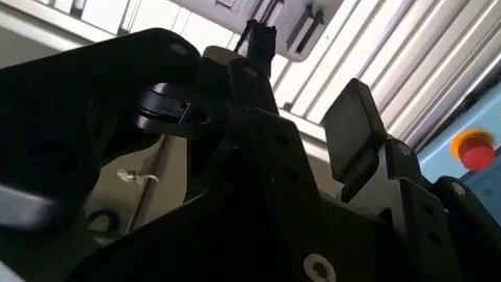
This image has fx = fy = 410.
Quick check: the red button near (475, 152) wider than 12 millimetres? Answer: Yep
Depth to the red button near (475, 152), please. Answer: Approx. 35.4 centimetres
